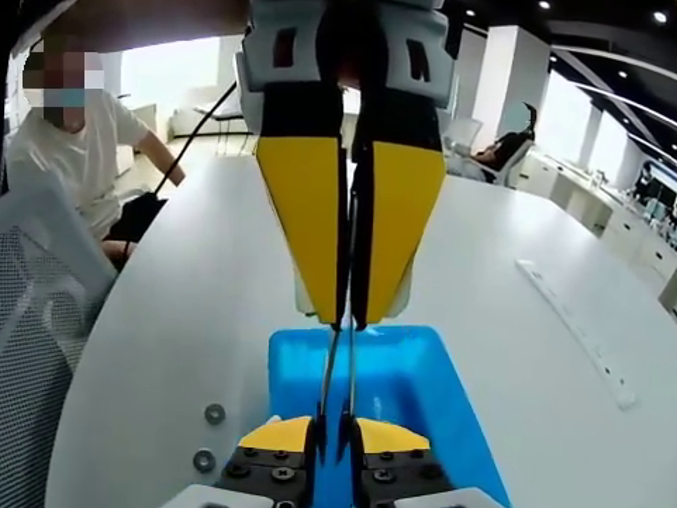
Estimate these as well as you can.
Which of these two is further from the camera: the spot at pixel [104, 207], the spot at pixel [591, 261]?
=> The spot at pixel [104, 207]
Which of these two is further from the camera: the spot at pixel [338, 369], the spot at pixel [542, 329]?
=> The spot at pixel [542, 329]
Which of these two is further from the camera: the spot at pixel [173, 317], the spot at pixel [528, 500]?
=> The spot at pixel [173, 317]
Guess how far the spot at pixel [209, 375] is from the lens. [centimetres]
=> Roughly 20.5 cm
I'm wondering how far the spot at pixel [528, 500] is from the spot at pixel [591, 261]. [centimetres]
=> Roughly 64.7 cm
